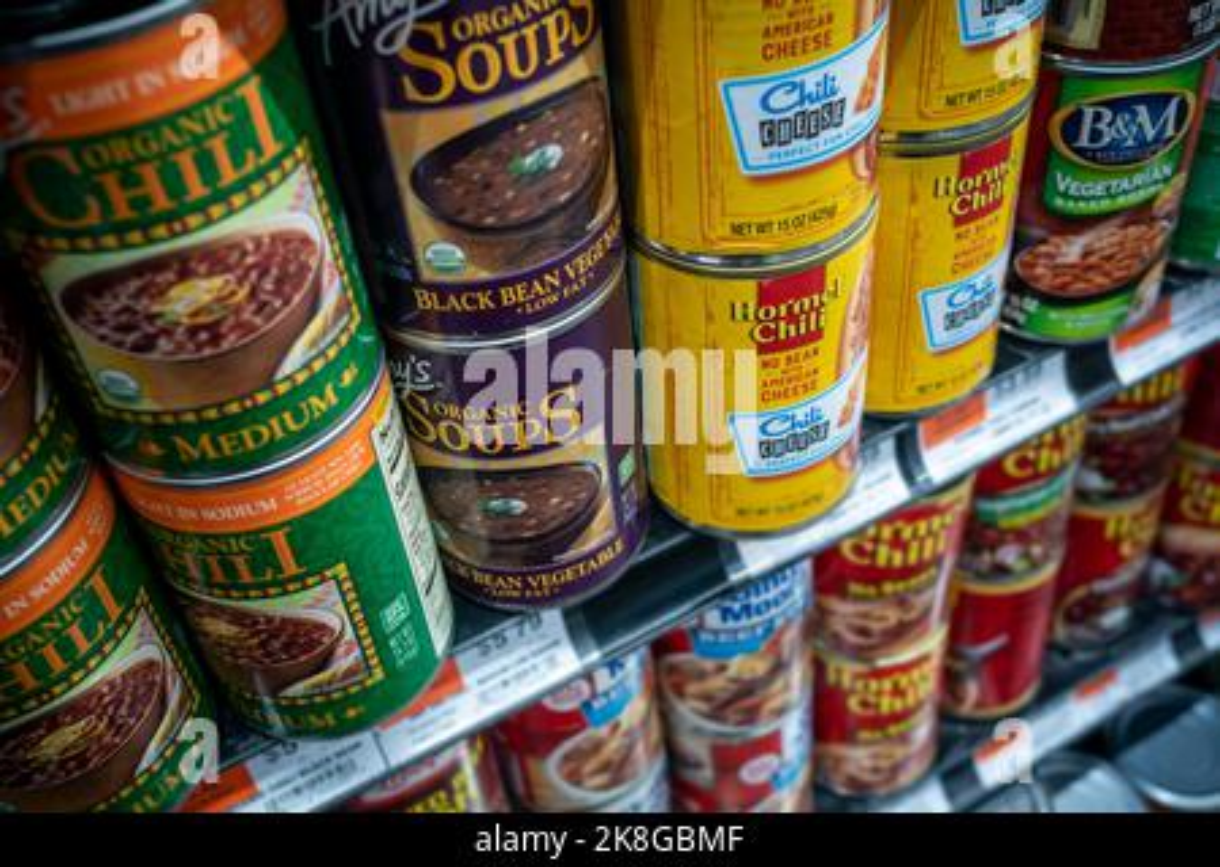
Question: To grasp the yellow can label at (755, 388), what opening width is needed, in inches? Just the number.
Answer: 3.3

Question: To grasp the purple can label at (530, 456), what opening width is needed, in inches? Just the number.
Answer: 3.2

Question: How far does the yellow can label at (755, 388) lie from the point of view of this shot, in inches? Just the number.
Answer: 26.3

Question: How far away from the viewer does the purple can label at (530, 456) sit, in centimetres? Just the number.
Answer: 64.4

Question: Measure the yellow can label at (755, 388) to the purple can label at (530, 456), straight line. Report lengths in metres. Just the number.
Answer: 0.089

